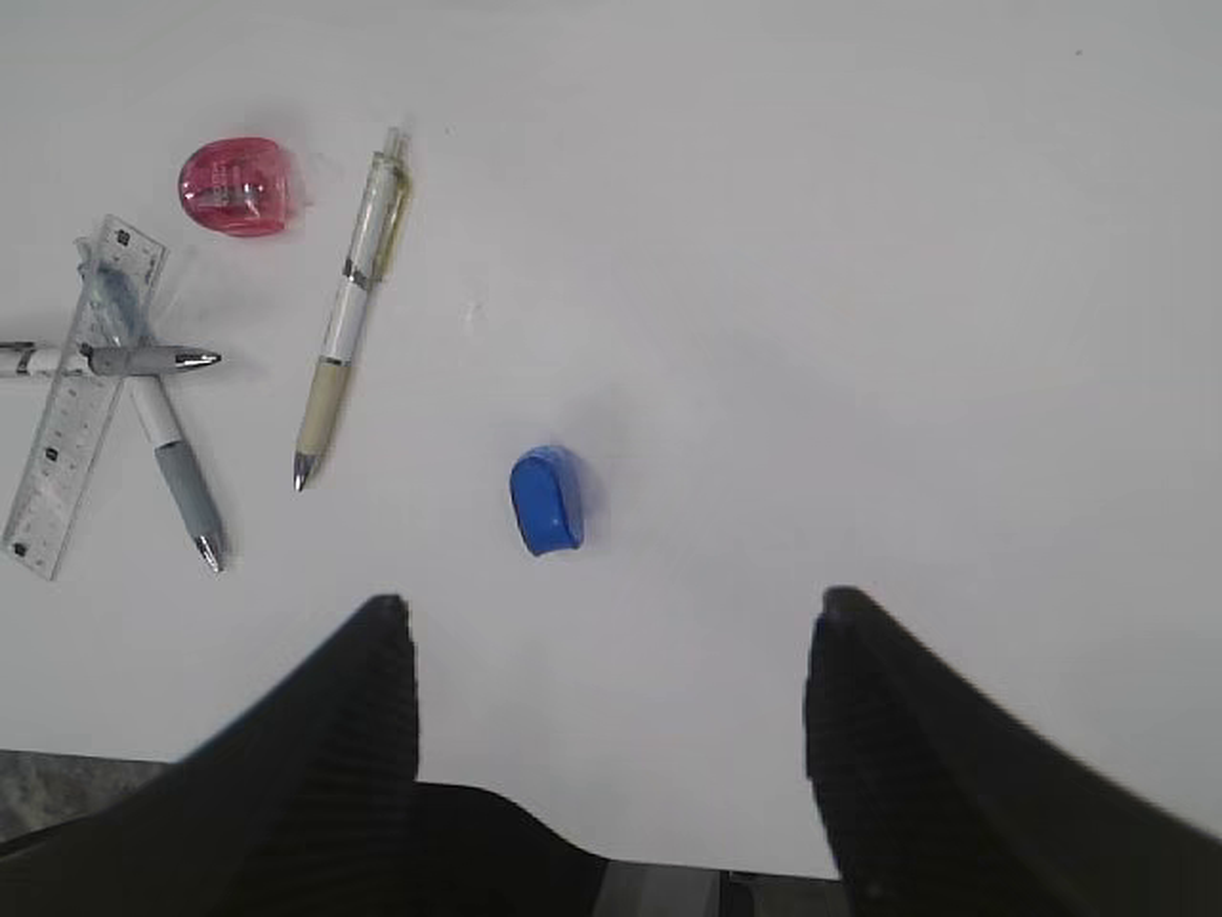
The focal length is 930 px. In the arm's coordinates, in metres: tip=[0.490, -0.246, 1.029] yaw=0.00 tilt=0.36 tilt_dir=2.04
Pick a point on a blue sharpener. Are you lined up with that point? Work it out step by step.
Blue sharpener: at (547, 501)
Spot straight below the gripper: (701, 422)
Offset right in the picture ≈ -0.054 m
Offset up in the picture ≈ -0.026 m
Picture right, in the arm's axes = (cos(yaw), sin(yaw)) = (cos(0.00), sin(0.00)) = (1.000, 0.000)
Picture up, in the arm's axes = (-sin(yaw), cos(yaw)) = (0.000, 1.000)
Move = offset right × picture right + offset up × picture up = -0.054 × (1.000, 0.000) + (-0.026) × (0.000, 1.000) = (-0.054, -0.026) m
New position = tip + move = (0.490, -0.246) + (-0.054, -0.026) = (0.436, -0.272) m
Distance to move = √((-0.054)² + (-0.026)²) = 0.060 m
Lined up (within 0.02 m)? 0.060 ≥ 0.02, so no
